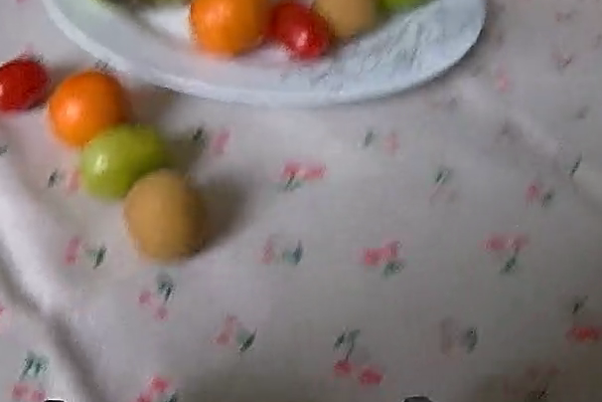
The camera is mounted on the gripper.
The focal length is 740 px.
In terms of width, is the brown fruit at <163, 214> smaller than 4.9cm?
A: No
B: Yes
B
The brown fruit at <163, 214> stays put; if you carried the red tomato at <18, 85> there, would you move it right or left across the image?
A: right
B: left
A
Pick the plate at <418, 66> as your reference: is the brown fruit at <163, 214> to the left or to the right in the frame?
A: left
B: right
A
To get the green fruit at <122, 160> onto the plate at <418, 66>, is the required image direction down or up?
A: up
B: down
A
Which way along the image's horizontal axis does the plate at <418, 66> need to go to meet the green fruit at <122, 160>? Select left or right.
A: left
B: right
A
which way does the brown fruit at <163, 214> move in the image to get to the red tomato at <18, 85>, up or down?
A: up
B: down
A
